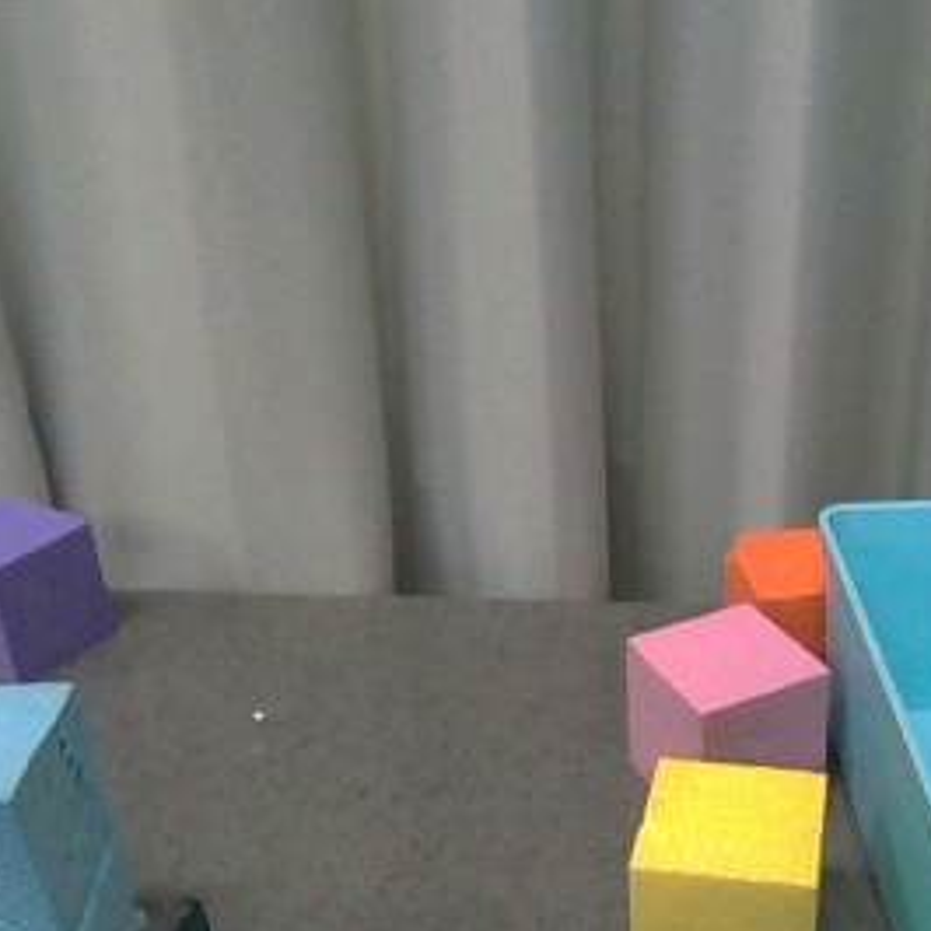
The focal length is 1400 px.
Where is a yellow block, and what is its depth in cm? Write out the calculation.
Pixel: (726, 869)
Edges: (633, 884), (817, 899)
Apparent size = sqrt((817 - 633)**2 + (899 - 884)**2) = 185 px
True size ~ 5.7 cm
Distance = focal length * true size / apparent size = 1400 * 5.7 / 185 = 43.1 cm
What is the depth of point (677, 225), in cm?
66.3
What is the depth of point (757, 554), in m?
0.625
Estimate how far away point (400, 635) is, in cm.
68.0
